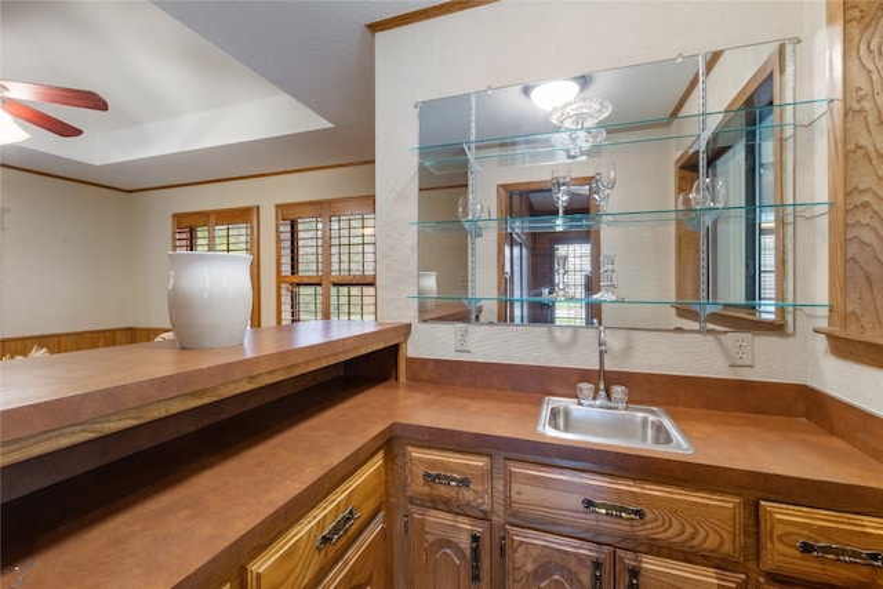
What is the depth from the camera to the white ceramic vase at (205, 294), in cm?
96.3
